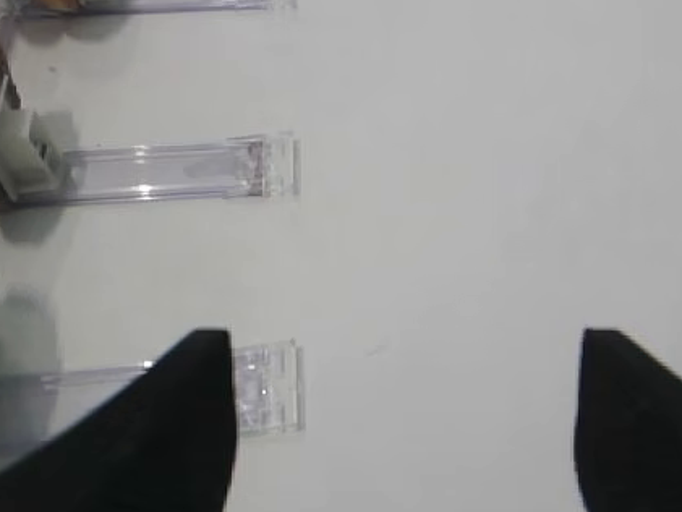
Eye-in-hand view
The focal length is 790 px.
If I'm looking through this camera, how far away is the spot at pixel <470, 452>? Use m.
Answer: 0.327
Okay, the spot at pixel <451, 93> versus the spot at pixel <507, 499>: which one's closer to the camera?
Answer: spot at pixel <507, 499>
The spot at pixel <558, 133> is how far from the camera? Use m.
Answer: 0.422
What's the range from the camera to the spot at pixel <172, 384>? Use m.
Answer: 0.100
